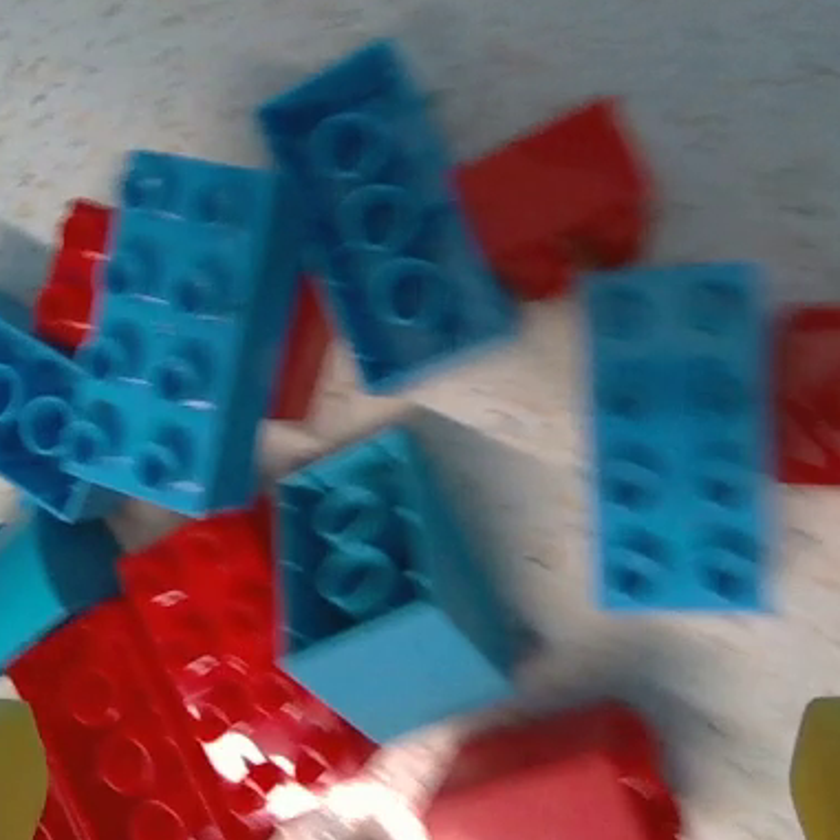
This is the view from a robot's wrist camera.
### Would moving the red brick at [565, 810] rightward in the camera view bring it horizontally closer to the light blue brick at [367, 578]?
no

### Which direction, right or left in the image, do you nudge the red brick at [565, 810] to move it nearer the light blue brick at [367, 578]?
left

